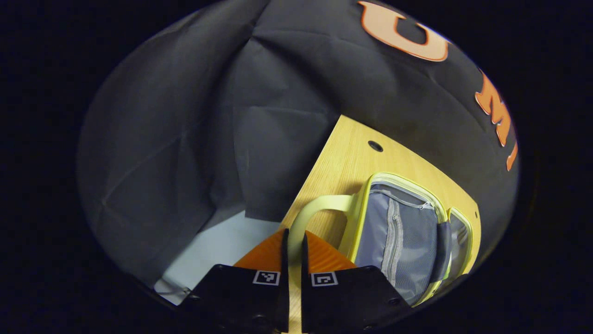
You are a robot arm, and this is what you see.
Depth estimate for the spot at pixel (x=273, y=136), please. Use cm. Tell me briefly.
Depth: 55.8 cm.
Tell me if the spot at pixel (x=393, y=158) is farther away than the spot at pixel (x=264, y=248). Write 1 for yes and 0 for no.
1
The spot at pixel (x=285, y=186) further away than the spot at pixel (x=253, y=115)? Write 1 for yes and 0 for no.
1
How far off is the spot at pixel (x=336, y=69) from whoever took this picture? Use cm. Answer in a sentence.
It's 36.5 cm away.
